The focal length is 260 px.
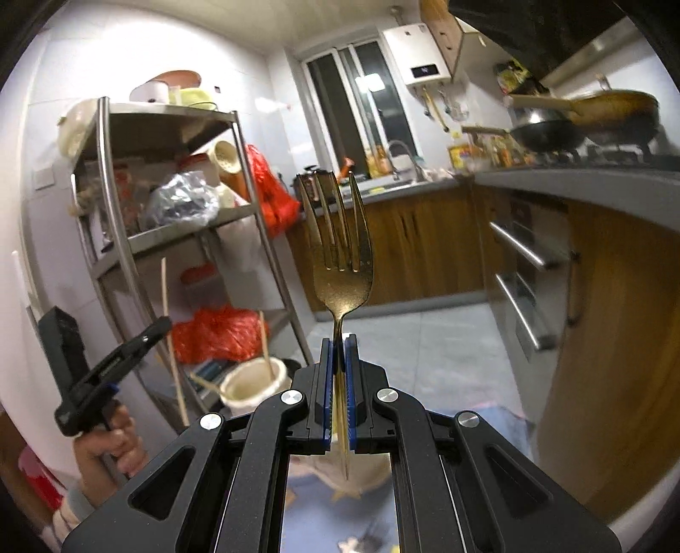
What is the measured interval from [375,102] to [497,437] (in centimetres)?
235.6

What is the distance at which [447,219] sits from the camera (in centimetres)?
137.3

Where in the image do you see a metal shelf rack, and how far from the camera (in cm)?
[170,230], 54.1 cm

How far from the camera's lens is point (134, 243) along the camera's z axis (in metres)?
0.448

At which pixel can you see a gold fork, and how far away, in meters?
(340, 260), 0.127 meters

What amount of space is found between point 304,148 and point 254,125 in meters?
0.484

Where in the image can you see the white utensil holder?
(255,387)

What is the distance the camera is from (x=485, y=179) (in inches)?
32.35

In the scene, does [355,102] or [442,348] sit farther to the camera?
[355,102]

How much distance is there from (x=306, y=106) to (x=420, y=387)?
7.170ft

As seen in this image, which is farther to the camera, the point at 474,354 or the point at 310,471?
the point at 474,354

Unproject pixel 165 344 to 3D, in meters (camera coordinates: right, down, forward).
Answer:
(-0.411, 0.148, 0.499)

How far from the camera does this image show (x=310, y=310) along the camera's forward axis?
1903 millimetres

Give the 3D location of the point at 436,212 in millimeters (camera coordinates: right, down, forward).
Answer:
(539, -392, 1379)

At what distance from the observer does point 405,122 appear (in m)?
1.813

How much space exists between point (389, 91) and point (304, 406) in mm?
2366

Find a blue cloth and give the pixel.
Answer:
(502,426)

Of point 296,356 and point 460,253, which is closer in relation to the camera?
point 460,253

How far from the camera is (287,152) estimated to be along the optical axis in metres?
1.883

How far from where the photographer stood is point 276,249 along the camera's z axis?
5.372ft

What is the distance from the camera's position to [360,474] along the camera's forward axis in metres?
0.219
